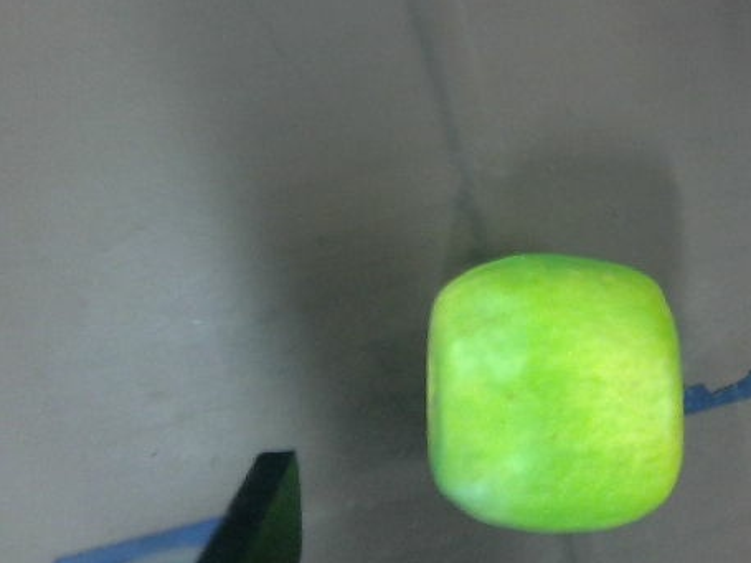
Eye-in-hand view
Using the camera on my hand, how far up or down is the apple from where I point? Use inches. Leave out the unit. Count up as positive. 0.1
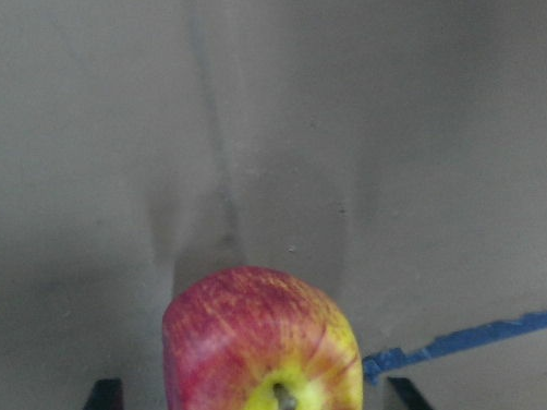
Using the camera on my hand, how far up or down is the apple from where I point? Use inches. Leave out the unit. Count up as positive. 0.5
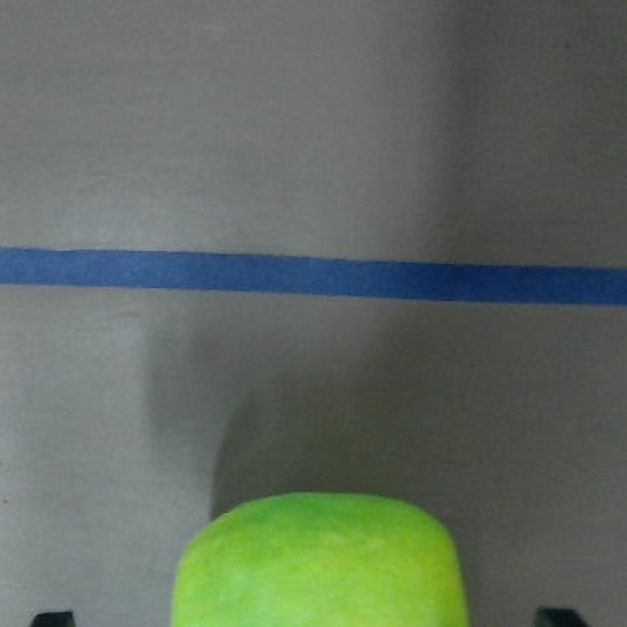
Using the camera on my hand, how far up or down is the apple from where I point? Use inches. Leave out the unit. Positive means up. 0.1
